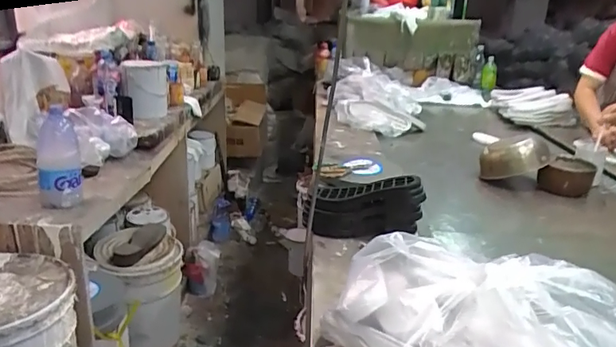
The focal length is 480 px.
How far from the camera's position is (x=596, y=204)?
1.31m

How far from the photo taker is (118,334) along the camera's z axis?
3.845ft

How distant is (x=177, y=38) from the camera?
6.776ft

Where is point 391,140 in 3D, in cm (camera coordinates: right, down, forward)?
(33.0, -13.1, 188.6)

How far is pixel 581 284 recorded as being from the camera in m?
0.55

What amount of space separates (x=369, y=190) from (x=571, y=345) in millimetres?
520

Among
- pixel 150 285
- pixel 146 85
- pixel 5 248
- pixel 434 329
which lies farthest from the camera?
pixel 146 85

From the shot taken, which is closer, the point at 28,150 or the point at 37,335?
the point at 37,335

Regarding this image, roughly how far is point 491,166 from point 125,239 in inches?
46.55

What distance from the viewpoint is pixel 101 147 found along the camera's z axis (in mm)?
1344

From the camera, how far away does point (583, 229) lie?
44.96 inches

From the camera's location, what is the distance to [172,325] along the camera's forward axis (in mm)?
1511

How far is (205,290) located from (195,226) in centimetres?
38.4

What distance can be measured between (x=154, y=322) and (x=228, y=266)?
0.77 metres

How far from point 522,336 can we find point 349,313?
0.18 metres

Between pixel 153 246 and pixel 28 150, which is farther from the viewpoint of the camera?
pixel 153 246

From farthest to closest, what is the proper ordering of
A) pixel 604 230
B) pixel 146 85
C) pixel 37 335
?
pixel 146 85 > pixel 604 230 > pixel 37 335

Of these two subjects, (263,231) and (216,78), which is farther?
(263,231)

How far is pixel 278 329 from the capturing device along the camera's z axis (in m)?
1.71

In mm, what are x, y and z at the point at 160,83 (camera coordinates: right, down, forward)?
(-498, -305, 1602)

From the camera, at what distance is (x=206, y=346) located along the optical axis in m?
1.66

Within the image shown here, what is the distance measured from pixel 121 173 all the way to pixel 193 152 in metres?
1.01

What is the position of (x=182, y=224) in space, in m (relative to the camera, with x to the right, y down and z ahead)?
(-0.493, 0.202, 1.869)
